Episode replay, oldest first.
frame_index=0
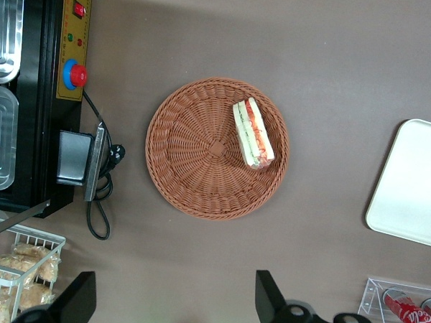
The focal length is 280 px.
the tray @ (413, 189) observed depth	62.8 cm
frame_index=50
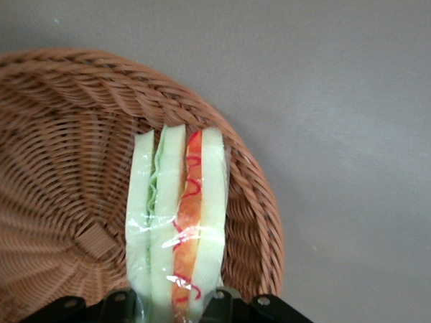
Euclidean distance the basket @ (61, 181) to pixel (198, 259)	15.2 cm
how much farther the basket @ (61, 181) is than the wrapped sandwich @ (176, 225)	9.5 cm
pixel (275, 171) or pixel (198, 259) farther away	pixel (275, 171)
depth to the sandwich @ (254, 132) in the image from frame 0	51.7 cm
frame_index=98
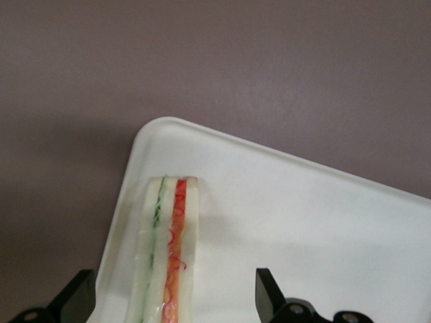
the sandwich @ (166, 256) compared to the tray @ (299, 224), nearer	the sandwich
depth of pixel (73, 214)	27.8 cm
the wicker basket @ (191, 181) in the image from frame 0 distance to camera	61.2 cm
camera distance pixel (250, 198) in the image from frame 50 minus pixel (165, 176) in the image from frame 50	4.9 cm
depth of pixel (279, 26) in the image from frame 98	26.6 cm
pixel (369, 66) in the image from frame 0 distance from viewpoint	59.3 cm
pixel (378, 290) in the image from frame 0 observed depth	66.3 cm
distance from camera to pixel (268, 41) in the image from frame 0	58.7 cm
